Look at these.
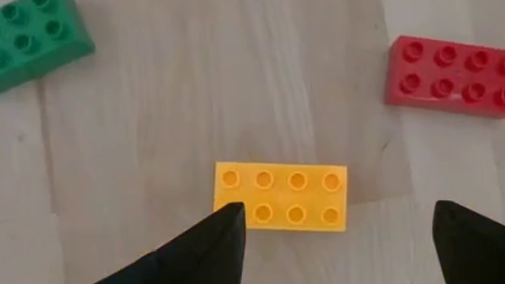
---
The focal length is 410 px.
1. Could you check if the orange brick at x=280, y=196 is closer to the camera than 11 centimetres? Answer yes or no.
no
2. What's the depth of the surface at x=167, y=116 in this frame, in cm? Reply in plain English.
The surface at x=167, y=116 sits about 22.0 centimetres away.
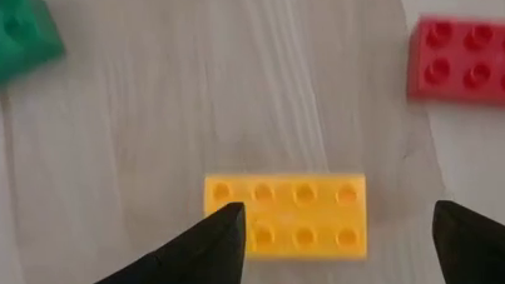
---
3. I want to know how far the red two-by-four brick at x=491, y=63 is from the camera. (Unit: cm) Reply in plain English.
Roughly 15.3 centimetres.
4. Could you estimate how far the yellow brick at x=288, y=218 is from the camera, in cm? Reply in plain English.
Maybe 15.2 centimetres.
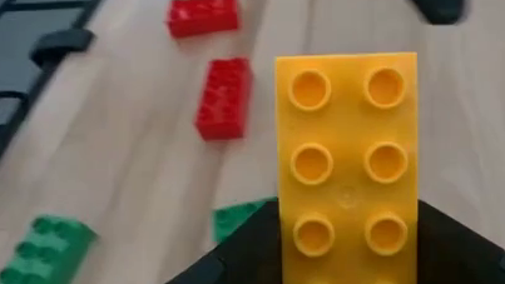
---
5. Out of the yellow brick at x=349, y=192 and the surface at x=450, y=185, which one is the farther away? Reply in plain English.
It would be the surface at x=450, y=185.
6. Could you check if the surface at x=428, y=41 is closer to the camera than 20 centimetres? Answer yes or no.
no
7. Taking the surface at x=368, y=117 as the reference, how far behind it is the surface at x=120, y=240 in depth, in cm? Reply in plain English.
The surface at x=120, y=240 sits 17.7 centimetres further back.
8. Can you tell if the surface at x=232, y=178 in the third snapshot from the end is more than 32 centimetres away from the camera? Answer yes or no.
no
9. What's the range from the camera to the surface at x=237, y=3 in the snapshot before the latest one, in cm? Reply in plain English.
Roughly 19.0 centimetres from the viewpoint.
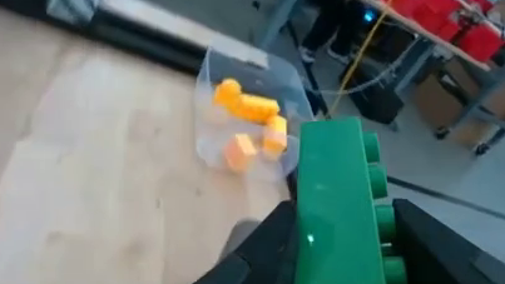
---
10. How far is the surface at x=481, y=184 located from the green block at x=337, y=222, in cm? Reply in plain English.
My estimate is 351.1 centimetres.
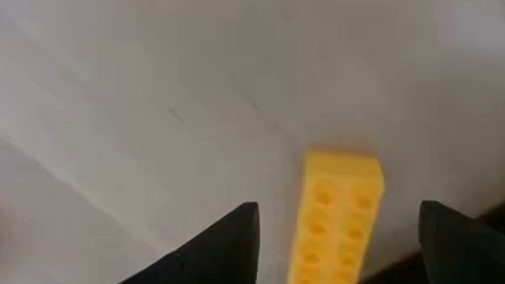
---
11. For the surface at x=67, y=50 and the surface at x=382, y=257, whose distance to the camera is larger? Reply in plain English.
Looks like the surface at x=382, y=257.
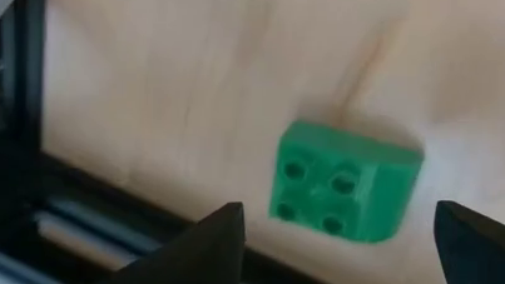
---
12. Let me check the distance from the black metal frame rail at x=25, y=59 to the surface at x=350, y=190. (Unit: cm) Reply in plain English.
I get 14.0 centimetres.
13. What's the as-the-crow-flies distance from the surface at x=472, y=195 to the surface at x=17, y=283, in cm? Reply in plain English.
Just about 20.9 centimetres.
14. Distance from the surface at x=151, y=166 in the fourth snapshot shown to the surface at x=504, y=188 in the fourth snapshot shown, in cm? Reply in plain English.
I'd say 360.5 centimetres.
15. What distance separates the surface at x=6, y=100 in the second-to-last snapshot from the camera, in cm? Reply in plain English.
That's 17.9 centimetres.
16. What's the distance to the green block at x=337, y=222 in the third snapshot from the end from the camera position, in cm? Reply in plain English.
Around 9.2 centimetres.
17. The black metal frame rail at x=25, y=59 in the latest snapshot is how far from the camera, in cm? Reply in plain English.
The camera is 17.4 centimetres from the black metal frame rail at x=25, y=59 in the latest snapshot.
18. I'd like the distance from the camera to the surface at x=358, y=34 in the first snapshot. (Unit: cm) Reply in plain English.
Somewhere near 21.4 centimetres.
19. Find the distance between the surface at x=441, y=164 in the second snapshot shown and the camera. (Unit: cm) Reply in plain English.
Looks like 16.8 centimetres.
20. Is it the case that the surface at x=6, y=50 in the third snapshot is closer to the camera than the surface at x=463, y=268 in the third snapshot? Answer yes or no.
no
